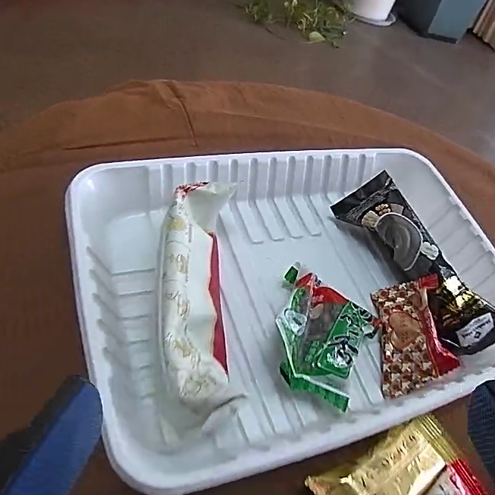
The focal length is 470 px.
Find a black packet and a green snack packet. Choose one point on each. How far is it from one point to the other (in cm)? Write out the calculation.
Black packet: pixel (468, 323), depth ≈ 28.9 cm
Green snack packet: pixel (321, 327), depth ≈ 27.1 cm
Difference across the image ≈ 10.0 cm
Depth difference = 28.9 - 27.1 = 1.8 cm
Total distance = √(difference across the image² + depth difference²) = √(10.0² + 1.8²) = 10.2 cm
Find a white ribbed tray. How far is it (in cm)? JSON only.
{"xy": [274, 224], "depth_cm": 33.9}
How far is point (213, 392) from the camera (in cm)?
21.3
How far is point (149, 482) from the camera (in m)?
0.179
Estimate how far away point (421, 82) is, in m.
1.737
